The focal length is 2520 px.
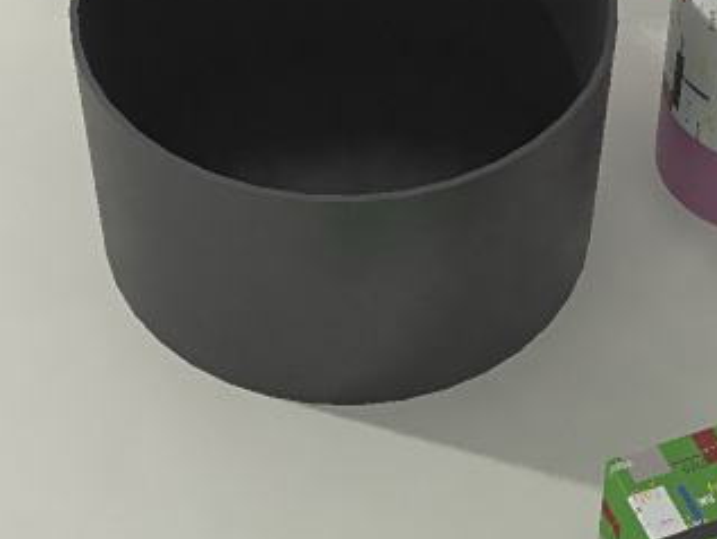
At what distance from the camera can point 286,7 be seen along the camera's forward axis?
1045 millimetres

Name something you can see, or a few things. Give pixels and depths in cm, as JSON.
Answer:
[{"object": "pot", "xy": [317, 82], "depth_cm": 104.8}]

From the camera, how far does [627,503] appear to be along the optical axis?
2.729ft

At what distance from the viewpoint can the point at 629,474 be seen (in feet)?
2.743

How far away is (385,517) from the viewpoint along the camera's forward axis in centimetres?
90.8

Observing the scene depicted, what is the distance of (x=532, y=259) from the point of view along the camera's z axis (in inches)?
36.19

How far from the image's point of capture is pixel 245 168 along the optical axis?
3.333ft

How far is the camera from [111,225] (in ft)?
3.102

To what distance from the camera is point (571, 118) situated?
34.58 inches
